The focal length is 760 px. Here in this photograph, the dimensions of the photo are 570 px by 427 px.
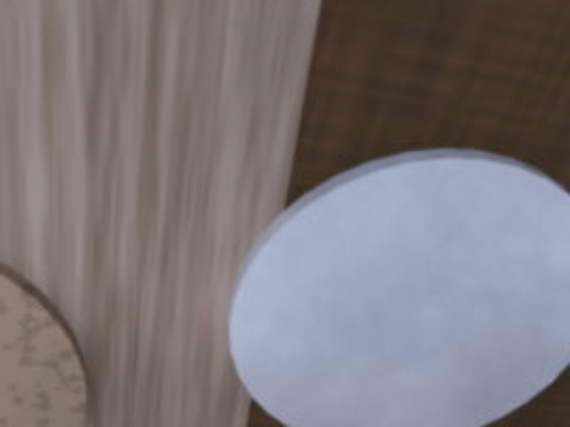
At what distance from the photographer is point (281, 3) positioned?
0.445 ft

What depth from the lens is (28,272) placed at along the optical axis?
0.159m

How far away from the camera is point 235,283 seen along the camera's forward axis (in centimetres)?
16.9

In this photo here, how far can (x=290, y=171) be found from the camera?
0.510 ft

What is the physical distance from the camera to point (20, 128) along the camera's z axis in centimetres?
14.1

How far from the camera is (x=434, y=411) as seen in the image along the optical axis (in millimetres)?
196
